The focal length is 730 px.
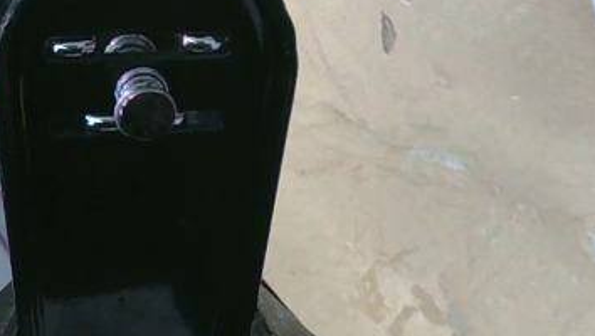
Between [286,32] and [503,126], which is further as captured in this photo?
[503,126]

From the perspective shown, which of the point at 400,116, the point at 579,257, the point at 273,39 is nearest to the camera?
the point at 273,39

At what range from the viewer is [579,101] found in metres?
0.257

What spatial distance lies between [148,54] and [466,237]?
0.752ft

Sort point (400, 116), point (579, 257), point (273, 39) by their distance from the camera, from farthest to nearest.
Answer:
point (400, 116), point (579, 257), point (273, 39)

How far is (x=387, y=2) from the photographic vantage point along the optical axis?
284mm

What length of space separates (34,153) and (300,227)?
0.855ft

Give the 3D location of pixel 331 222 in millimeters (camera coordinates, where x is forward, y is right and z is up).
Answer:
(333, 14, -24)

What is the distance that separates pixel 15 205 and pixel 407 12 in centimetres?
21.3

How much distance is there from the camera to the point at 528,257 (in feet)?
0.935

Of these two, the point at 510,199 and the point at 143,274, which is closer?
the point at 143,274

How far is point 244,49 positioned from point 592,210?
0.205 meters

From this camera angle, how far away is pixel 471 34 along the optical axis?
0.270 metres

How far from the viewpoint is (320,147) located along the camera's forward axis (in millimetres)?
323

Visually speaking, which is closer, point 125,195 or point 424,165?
point 125,195

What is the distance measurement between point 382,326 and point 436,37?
131 mm

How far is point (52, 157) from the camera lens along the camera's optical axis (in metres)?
0.089

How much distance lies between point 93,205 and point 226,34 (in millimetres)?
28

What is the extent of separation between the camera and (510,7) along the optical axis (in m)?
0.259

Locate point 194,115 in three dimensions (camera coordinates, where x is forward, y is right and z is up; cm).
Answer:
(9.2, -1.3, 0.7)

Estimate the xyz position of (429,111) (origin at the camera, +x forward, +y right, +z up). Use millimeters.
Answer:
(289, 47, 21)

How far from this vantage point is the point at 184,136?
0.305 ft

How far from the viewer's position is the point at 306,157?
32.9 cm
